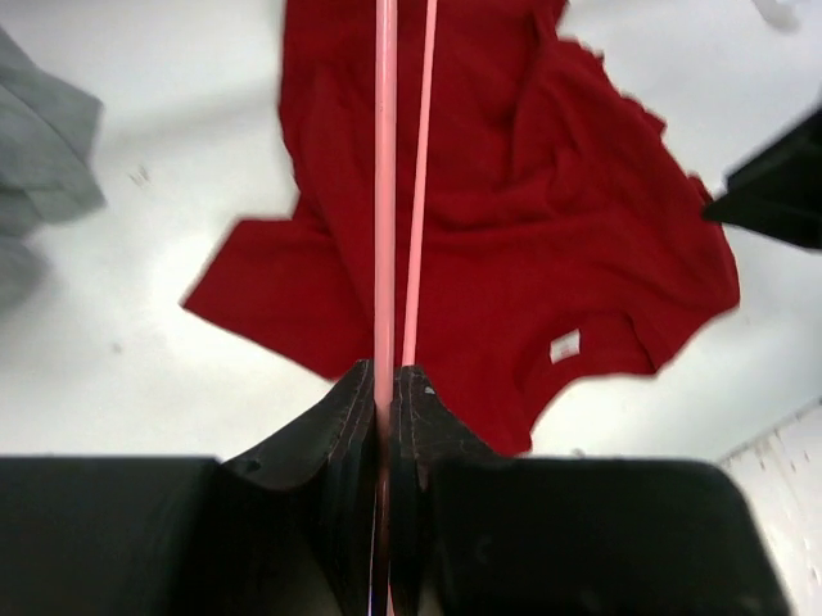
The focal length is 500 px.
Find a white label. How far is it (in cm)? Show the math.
Location: (563, 347)
Edges: (550, 352), (579, 341)
Span in pixels = sqrt((579 - 550)**2 + (352 - 341)**2) = 31 px
Real span ~ 2.7 cm
Depth = focal length * real span / span in pixels = 500 * 2.7 / 31 = 43.5 cm
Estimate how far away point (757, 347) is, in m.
0.458
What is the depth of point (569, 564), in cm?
2.9
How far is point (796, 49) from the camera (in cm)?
52.5
